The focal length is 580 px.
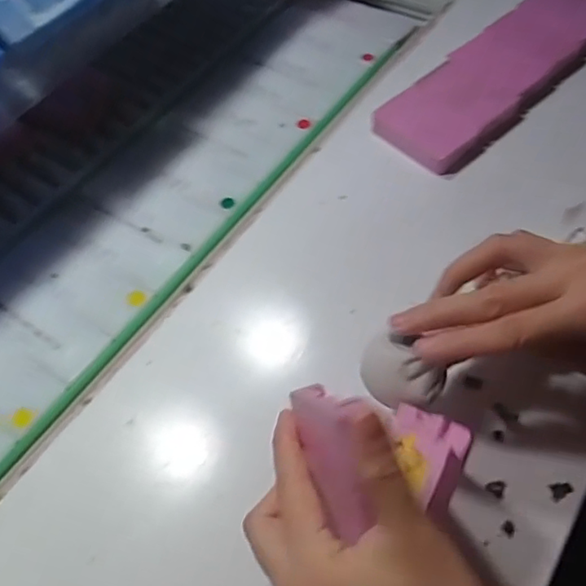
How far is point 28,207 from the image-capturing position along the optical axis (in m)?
0.439

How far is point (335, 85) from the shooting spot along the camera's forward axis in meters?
0.474

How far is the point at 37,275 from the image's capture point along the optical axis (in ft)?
1.273

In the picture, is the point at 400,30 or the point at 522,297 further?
the point at 400,30

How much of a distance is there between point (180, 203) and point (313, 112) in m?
0.133

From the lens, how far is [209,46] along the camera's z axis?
517 mm

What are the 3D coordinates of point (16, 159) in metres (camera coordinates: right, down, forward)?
(-0.219, -0.106, 0.456)

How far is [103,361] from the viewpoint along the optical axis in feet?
1.164

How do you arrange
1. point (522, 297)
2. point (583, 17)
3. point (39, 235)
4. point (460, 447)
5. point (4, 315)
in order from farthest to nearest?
point (583, 17), point (39, 235), point (4, 315), point (522, 297), point (460, 447)

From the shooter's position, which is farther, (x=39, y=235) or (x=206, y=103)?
(x=206, y=103)

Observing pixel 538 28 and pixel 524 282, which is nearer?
pixel 524 282

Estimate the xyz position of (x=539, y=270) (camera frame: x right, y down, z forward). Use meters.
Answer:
(0.115, -0.011, 0.270)

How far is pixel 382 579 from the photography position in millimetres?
206

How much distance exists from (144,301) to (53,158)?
0.578ft

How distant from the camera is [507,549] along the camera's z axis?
0.286 metres

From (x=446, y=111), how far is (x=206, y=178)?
18.4 cm

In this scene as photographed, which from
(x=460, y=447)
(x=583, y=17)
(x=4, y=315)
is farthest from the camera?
(x=583, y=17)

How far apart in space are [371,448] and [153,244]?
238 millimetres

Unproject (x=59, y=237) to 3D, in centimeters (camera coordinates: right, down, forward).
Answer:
(-16.4, -3.9, 40.7)

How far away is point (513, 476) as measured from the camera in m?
0.304

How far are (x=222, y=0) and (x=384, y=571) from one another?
519 millimetres

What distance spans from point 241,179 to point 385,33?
201 millimetres

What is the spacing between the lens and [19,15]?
0.309m
